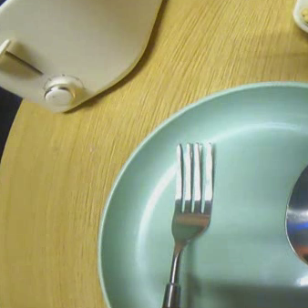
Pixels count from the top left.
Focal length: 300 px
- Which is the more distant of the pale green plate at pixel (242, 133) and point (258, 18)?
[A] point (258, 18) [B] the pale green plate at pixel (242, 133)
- A
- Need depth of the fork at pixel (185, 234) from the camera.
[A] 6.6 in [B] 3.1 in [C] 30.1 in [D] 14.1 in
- A
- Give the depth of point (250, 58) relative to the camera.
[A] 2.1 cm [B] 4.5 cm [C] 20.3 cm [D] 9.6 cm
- C
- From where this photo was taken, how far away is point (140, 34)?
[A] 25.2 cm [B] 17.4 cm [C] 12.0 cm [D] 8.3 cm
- A
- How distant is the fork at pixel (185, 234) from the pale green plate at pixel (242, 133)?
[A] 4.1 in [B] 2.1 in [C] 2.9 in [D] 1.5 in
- C
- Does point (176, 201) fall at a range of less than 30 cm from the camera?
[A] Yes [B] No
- A
